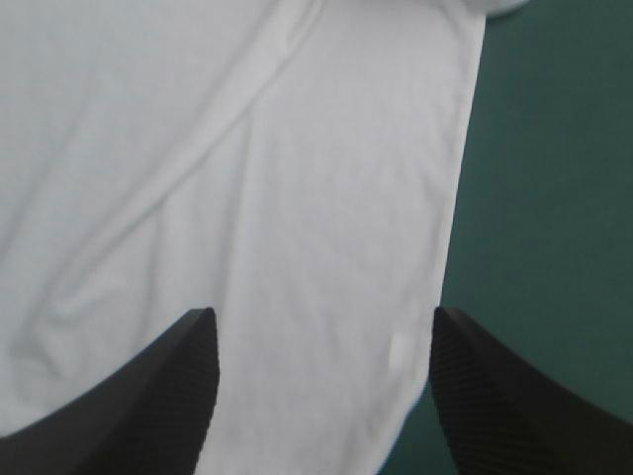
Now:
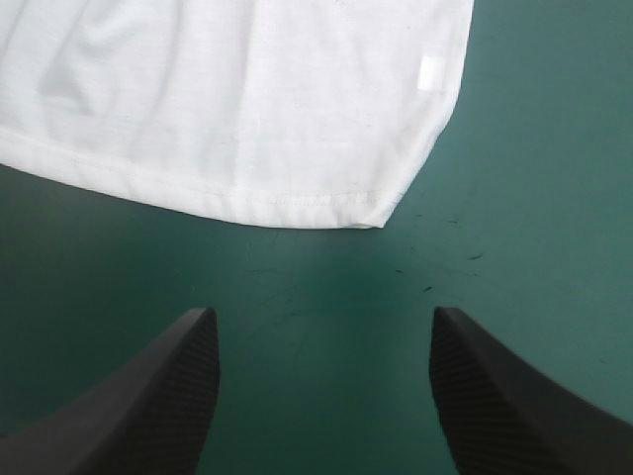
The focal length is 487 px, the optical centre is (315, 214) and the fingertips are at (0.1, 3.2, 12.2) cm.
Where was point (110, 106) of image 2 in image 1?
[79, 369]
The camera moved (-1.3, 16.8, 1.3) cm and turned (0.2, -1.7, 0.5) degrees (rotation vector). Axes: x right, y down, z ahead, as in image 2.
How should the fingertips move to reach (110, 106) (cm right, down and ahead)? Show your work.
Match in image 1: (79, 369)
Lens distortion: small
Corrected for the turn = (79, 369) rotated by (-0.2, 1.7, -0.5) degrees = (98, 371)
Disparity in y = 371 − 106 = 265 px
Pixels from centre = 371 − 214 = 157 px
Depth = (focal length × move down − pixels from centre × move ahead) ÷ disparity = (487 × 16.8 − 157 × 1.3) ÷ 265 = (8181.6 − 204.1) ÷ 265 = 7977.5 ÷ 265 = 30.1 cm
Right of the camera = (x − centre x) × depth ÷ focal length = (110 − 315) × 30.1 ÷ 487 = -12.7 cm
Down from the camera = (y − centre y) × depth ÷ focal length = (106 − 214) × 30.1 ÷ 487 = -6.7 cm
Offset = (right, down, depth) − fingertips = (-12.7, -6.7, 30.1) − (0.1, 3.2, 12.2) = (-12.8, -9.9, 17.9) cm
Between the fingers? no
